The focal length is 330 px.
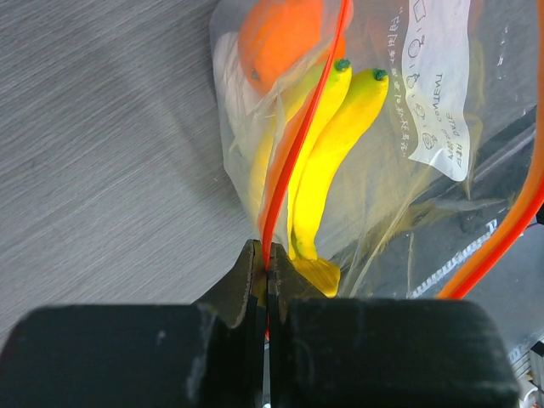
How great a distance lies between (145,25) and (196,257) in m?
0.223

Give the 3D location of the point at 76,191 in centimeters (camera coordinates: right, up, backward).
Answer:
(-17.5, 1.3, -29.5)

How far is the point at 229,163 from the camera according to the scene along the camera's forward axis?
330 millimetres

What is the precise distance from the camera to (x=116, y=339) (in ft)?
0.105

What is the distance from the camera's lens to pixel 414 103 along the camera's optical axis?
1.286 feet

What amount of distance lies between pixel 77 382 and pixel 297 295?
6.1 centimetres

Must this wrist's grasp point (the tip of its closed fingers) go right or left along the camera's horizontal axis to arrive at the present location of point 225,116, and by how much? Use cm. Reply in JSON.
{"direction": "left", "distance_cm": 4.0}

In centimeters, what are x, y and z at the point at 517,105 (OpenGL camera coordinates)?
(35.4, 14.5, -47.8)

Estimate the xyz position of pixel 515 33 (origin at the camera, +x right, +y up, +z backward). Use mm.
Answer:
(317, 225, -432)

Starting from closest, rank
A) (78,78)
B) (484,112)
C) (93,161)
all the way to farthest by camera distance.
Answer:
1. (78,78)
2. (93,161)
3. (484,112)

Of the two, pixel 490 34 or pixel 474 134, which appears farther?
pixel 474 134

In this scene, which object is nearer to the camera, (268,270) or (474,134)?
(268,270)

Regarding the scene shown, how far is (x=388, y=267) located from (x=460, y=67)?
0.275 m

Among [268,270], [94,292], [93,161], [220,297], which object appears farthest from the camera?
[94,292]

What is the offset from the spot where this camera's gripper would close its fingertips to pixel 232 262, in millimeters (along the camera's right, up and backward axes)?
(-42, -46, -230)

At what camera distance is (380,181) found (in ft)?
1.391

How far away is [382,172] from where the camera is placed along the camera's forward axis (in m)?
0.420

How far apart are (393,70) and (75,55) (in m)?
0.316

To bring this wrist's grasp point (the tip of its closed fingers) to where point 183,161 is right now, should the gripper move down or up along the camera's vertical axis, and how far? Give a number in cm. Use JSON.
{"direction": "up", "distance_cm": 6.2}

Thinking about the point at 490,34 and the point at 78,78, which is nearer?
the point at 78,78

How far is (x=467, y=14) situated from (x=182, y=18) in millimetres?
328

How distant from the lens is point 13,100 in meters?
0.258

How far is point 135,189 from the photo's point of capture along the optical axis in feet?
1.031

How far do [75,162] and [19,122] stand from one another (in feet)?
0.160

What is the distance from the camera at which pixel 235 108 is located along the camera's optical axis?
11.54 inches

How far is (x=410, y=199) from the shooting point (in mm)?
453

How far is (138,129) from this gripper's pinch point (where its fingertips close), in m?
0.209
